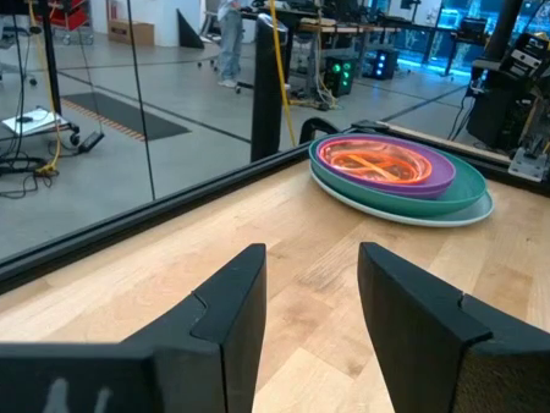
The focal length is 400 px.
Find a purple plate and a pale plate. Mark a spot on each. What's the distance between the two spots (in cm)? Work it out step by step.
Purple plate: at (423, 191), depth: about 49.3 cm
Pale plate: at (474, 213), depth: about 50.9 cm
Gap in the image plane: about 7.8 cm
Depth gap = 50.9 - 49.3 = 1.6 cm
Total distance = sqrt(gap in the image plane^2 + depth gap^2) = sqrt(7.8^2 + 1.6^2) = 8.0 cm
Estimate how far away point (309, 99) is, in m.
4.79
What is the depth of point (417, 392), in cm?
7.2
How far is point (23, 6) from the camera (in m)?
2.39
